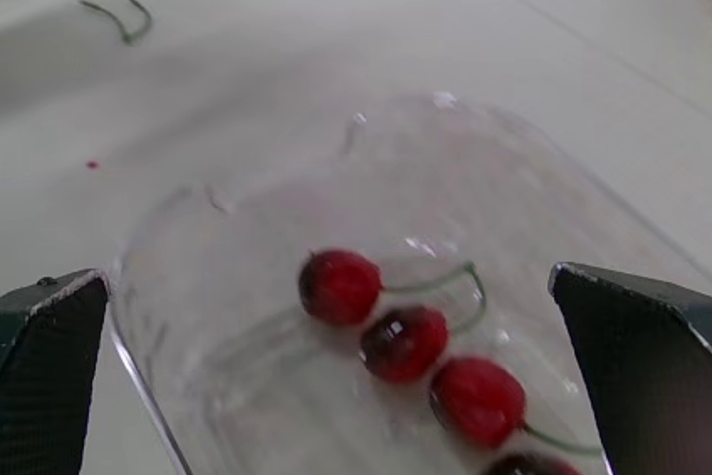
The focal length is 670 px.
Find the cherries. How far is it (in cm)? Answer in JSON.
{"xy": [407, 343], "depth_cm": 22.4}
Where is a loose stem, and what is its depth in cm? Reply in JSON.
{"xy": [120, 15], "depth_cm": 39.3}
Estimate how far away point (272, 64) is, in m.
0.36
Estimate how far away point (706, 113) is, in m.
0.33
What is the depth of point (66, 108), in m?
0.34
